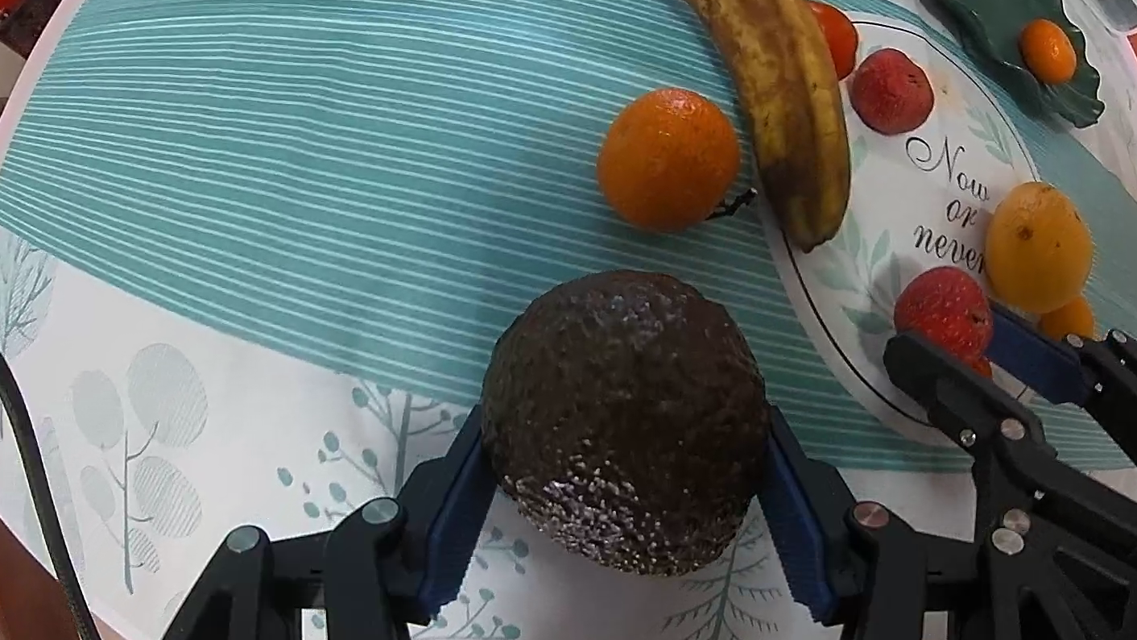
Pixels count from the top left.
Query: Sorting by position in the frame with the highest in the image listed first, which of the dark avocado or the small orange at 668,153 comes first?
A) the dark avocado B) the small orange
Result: B
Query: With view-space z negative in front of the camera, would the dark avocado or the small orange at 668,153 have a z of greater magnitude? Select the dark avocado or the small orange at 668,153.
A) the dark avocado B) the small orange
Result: B
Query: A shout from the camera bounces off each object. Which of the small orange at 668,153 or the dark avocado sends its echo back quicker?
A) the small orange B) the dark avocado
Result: B
